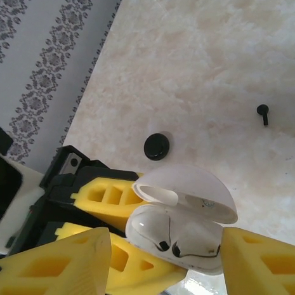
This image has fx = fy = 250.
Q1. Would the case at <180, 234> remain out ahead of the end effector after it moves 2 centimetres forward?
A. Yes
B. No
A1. B.

